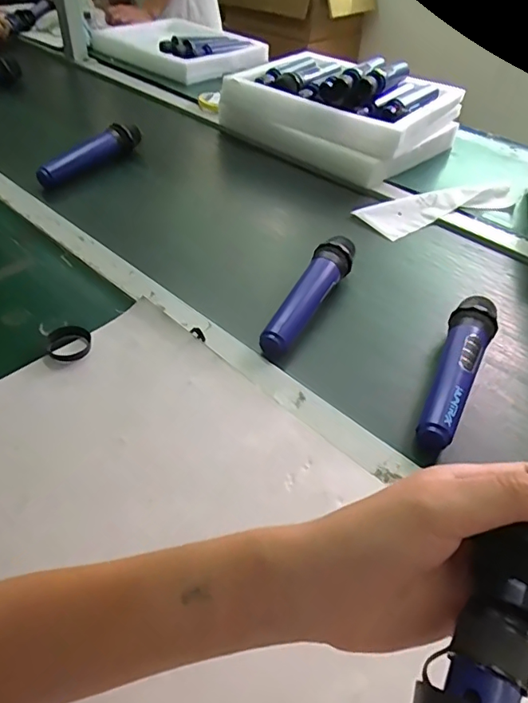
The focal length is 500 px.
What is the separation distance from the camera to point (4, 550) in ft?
1.205

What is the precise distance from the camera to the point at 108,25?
1.380 metres

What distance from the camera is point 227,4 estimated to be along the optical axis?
7.897 feet

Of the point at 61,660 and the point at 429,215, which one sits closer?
the point at 61,660

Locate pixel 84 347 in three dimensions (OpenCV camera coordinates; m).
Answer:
(-0.180, -0.004, 0.505)

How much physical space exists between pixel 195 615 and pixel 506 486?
0.472ft

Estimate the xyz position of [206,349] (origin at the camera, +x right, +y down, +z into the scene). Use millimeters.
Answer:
(-59, -2, 517)

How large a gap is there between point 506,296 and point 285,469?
409 mm

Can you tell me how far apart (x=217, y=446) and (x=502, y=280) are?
465mm

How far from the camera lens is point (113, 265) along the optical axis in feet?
2.040

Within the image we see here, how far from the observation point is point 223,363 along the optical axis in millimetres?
506

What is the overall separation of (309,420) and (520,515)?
0.276 meters

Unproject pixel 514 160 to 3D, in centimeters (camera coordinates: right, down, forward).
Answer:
(48.1, -36.7, 96.7)

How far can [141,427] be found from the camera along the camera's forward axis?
0.449m

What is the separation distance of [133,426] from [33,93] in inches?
35.08

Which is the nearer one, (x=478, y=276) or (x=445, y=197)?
(x=478, y=276)

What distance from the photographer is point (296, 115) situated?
0.859 m

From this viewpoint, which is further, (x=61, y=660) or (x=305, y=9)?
(x=305, y=9)

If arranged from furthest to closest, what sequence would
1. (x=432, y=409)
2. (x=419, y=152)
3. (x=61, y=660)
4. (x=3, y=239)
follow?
(x=419, y=152), (x=3, y=239), (x=432, y=409), (x=61, y=660)

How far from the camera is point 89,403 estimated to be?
46.6 cm

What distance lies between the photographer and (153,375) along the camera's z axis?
48.6 centimetres

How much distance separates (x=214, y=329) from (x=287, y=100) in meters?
0.512

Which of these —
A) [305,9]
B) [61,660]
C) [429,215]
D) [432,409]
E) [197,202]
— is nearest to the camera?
[61,660]
